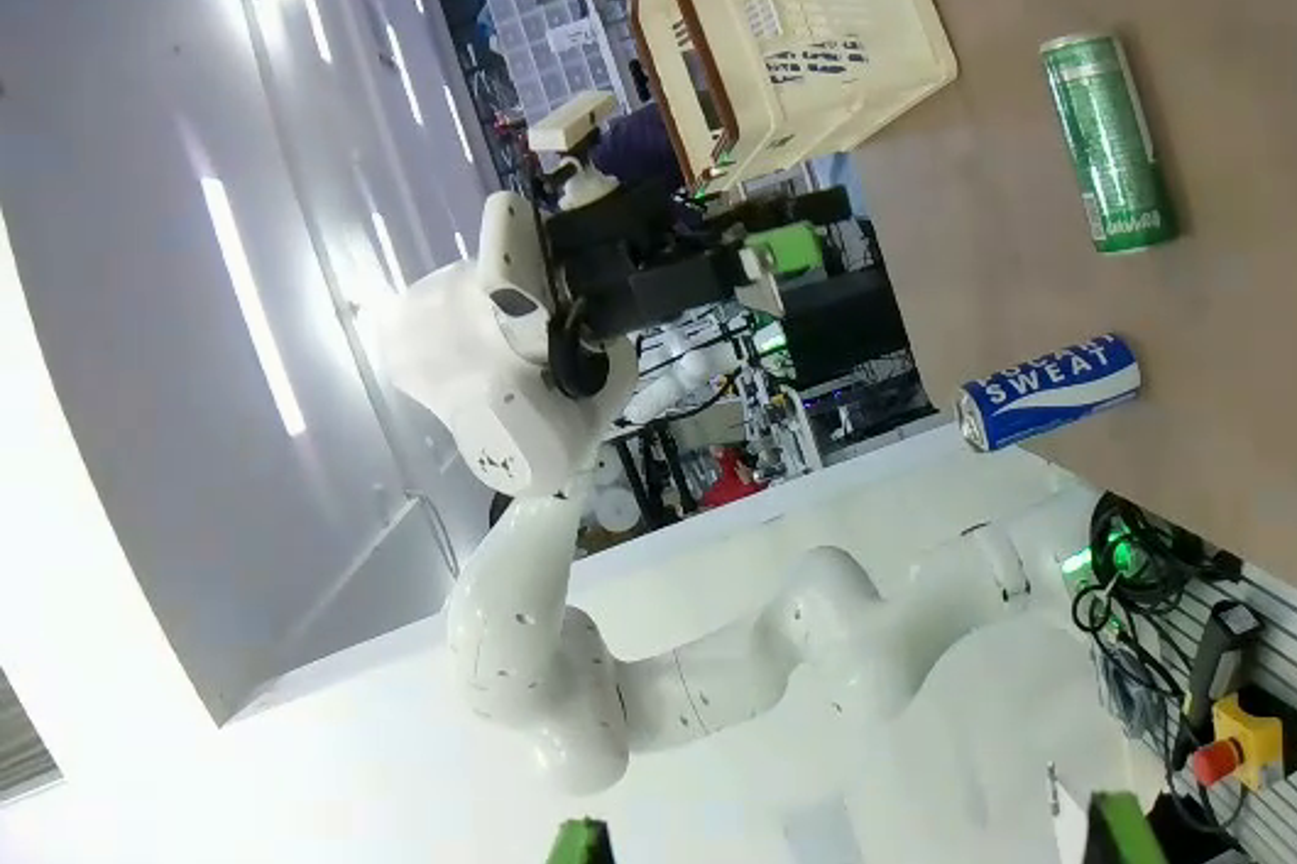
Before I do anything, I need to know how wide the blue can seen at (1046, 390) is.
5.1 centimetres
Does the blue can seen at (1046, 390) or the green can seen at (1109, 140) sit farther from the camera?
the blue can
